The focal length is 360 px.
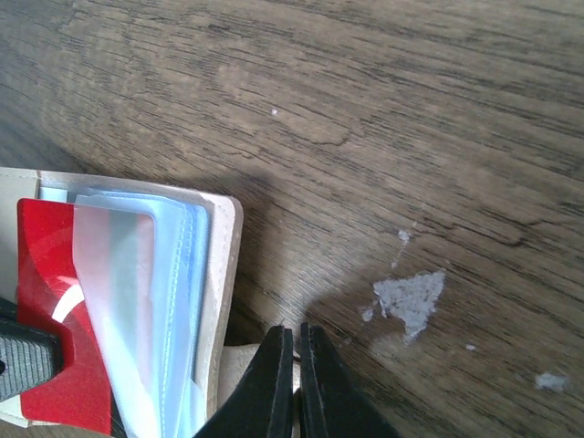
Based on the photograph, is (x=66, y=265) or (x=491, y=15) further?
(x=66, y=265)

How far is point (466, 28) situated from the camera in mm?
74

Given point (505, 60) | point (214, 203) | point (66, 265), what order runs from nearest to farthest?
point (505, 60), point (214, 203), point (66, 265)

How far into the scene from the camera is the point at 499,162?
7.4cm

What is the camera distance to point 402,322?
0.086 m

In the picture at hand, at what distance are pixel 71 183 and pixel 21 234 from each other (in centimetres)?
2.4

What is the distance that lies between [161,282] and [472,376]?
85mm

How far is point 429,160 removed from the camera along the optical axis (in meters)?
0.080

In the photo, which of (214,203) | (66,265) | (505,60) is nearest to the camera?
(505,60)

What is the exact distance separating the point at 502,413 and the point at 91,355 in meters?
0.124

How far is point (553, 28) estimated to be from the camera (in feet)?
0.222

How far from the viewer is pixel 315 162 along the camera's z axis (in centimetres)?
9.3

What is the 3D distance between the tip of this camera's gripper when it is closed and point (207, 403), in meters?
0.036

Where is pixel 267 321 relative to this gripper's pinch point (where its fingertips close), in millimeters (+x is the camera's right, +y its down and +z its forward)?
(-8, -4, 9)

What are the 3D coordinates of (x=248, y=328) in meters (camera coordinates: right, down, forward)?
(-0.013, 0.033, 0.108)

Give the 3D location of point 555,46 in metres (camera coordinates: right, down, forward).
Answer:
(0.051, -0.033, 0.068)

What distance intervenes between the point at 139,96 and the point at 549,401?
0.142 meters

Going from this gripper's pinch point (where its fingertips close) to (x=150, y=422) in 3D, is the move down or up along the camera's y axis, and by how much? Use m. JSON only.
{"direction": "down", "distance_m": 0.031}

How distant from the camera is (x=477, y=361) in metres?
0.078

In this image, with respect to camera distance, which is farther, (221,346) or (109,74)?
(109,74)

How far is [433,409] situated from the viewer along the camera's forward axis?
84 millimetres

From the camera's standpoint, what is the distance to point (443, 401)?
0.271 feet

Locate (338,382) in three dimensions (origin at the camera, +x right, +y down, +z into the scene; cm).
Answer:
(0.9, 2.9, 6.2)

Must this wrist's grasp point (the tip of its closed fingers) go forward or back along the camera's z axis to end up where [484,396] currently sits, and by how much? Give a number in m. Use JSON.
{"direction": "back", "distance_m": 0.017}

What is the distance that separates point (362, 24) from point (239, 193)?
0.055m

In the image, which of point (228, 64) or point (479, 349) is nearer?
point (479, 349)

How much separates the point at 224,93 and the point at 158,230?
0.045 meters
